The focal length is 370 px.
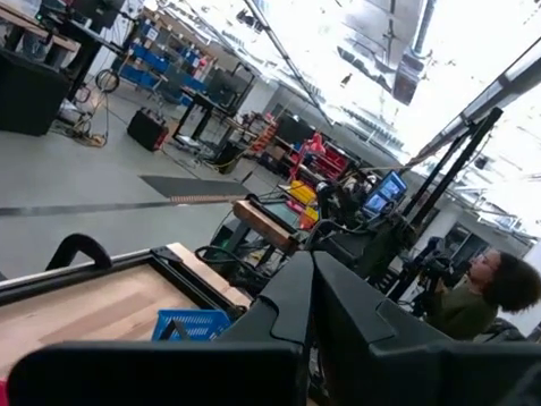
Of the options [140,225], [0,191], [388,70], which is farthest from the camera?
[388,70]

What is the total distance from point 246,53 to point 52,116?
120.08 inches

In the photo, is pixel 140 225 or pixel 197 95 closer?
pixel 140 225

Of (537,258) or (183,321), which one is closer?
(183,321)

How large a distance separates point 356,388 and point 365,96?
5.616 meters

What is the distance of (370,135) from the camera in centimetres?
533.3

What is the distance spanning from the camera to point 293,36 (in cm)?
546.8

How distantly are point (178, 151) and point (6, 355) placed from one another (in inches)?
227.22

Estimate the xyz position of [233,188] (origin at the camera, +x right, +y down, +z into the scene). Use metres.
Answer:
(-0.585, -0.223, 5.821)

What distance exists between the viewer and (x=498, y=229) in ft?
16.000

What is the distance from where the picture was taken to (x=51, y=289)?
58.7 cm

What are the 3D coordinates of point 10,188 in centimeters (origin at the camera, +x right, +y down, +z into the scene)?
(-175.5, -9.6, 252.6)

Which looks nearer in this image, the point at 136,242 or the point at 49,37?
the point at 136,242

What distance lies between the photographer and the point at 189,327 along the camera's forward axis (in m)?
0.666

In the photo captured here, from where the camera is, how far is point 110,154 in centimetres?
423.0

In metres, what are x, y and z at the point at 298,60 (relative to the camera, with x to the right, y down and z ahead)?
(0.427, -2.132, 5.500)

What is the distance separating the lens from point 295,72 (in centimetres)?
545.2

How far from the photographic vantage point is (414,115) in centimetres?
509.3

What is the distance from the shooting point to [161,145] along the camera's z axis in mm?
5715

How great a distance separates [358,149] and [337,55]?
54.87 inches

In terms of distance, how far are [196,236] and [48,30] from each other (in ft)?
7.668

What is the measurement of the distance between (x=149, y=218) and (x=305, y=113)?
3.216 meters

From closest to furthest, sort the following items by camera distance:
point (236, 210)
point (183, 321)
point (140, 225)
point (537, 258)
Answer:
point (183, 321)
point (236, 210)
point (140, 225)
point (537, 258)
